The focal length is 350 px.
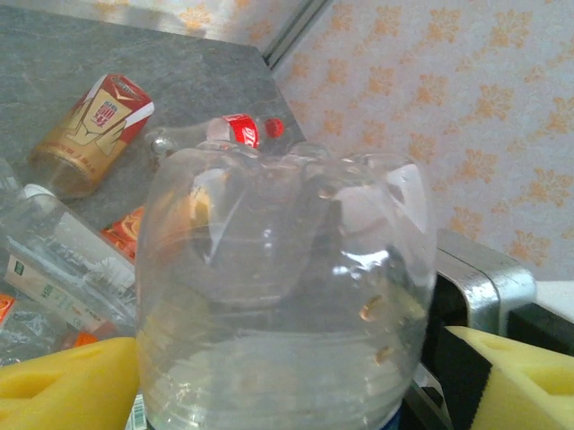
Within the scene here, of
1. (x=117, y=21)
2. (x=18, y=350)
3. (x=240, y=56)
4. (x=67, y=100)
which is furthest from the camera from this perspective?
(x=240, y=56)

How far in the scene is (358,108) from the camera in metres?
0.657

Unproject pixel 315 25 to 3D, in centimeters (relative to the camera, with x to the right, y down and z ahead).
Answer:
(6.3, -37.0, 68.0)

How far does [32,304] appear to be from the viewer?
281 mm

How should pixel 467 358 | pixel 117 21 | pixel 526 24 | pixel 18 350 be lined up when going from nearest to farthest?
pixel 467 358, pixel 18 350, pixel 526 24, pixel 117 21

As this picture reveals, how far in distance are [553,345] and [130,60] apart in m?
0.572

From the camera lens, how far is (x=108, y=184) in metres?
0.409

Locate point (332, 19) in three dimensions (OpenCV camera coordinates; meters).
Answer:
(0.093, -0.367, 0.653)

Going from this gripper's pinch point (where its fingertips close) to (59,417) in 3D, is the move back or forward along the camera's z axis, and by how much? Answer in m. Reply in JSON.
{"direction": "back", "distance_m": 0.030}

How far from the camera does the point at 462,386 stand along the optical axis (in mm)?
81

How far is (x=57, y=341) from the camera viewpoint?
284 mm

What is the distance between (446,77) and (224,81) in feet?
1.187

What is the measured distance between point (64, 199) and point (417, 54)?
0.546 m

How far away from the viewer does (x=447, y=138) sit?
56.0 cm

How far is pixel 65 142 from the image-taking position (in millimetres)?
335

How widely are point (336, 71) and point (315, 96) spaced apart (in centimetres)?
6.7

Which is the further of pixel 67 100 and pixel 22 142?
pixel 67 100

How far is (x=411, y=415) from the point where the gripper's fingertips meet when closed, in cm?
6.7

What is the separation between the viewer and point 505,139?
0.506 metres

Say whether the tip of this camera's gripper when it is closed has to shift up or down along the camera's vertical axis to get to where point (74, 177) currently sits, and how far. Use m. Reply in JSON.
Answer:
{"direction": "up", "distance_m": 0.072}

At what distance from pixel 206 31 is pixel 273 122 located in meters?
0.215

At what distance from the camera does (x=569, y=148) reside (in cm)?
46.0

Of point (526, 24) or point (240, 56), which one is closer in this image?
point (526, 24)

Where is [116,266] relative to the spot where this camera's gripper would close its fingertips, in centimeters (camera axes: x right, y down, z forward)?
(-14.1, 0.8, 20.2)

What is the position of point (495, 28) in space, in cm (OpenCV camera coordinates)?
(29.6, -26.2, 48.6)

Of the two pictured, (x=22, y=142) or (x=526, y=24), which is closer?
(x=22, y=142)

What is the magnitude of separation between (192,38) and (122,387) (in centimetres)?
64.4
